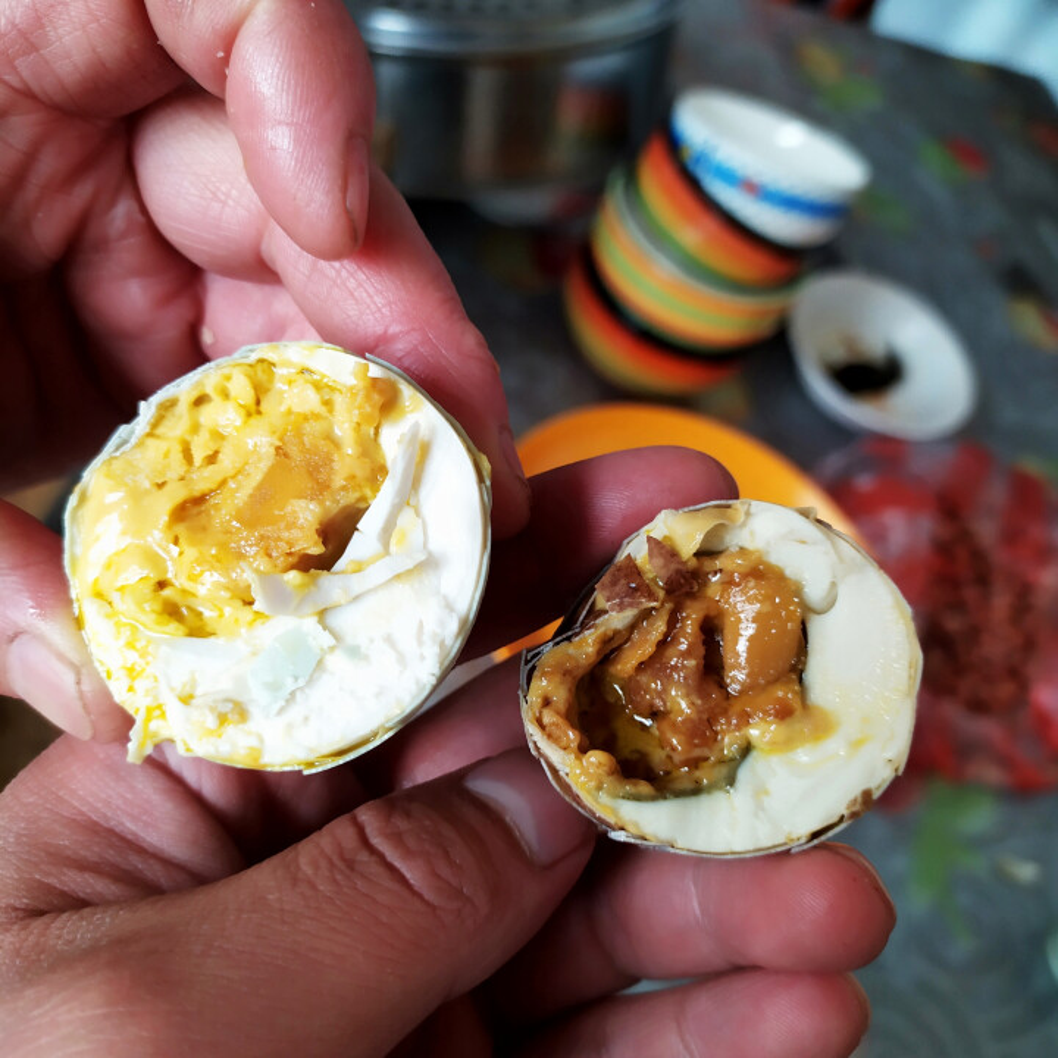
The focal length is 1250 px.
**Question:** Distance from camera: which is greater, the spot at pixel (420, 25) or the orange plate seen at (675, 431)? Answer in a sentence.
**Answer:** Between the orange plate seen at (675, 431) and the spot at pixel (420, 25), the one that lies farther from the camera is the orange plate seen at (675, 431).

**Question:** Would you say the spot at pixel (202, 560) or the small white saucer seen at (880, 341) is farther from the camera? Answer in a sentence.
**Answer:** Measured from the camera, the farther of the spot at pixel (202, 560) and the small white saucer seen at (880, 341) is the small white saucer seen at (880, 341).

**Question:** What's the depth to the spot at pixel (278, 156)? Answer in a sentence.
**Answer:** The distance between the lens and the spot at pixel (278, 156) is 38.1 centimetres.

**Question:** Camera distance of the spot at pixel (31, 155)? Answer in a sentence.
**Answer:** The z-distance from the camera to the spot at pixel (31, 155) is 42.6 centimetres.

